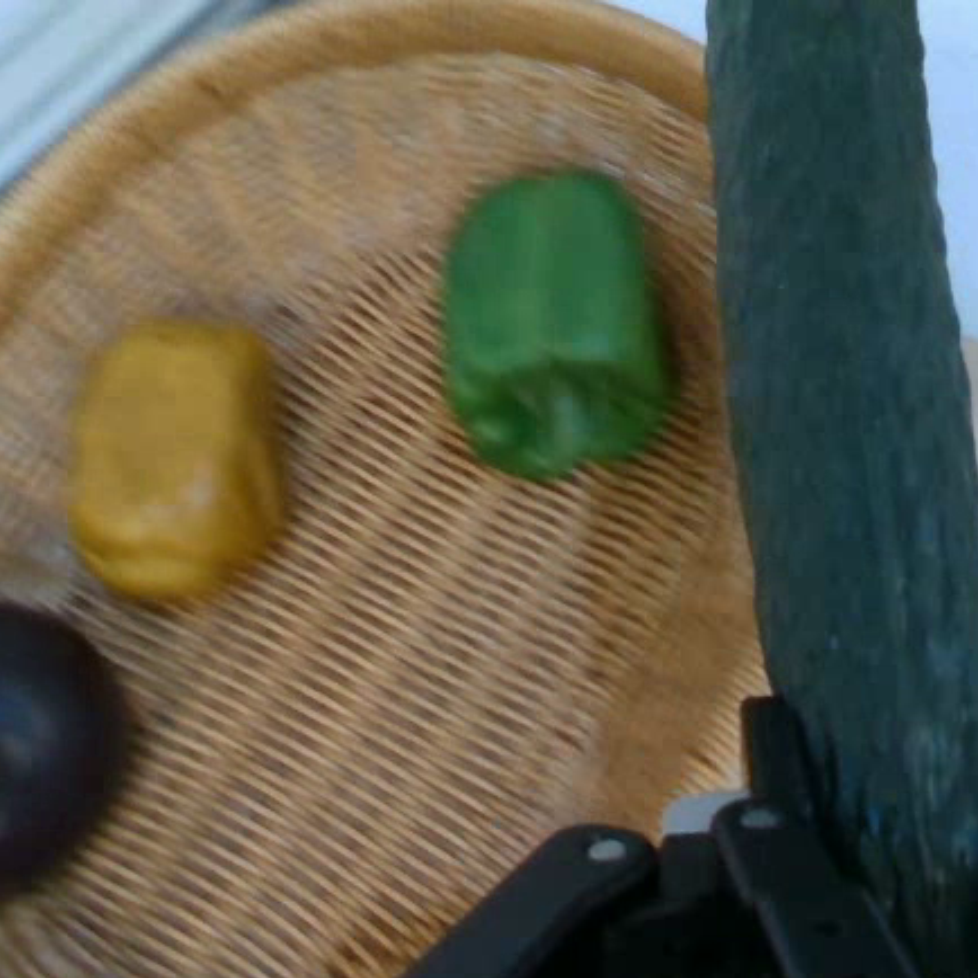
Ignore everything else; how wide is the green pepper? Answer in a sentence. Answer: The width of the green pepper is 6.1 centimetres.
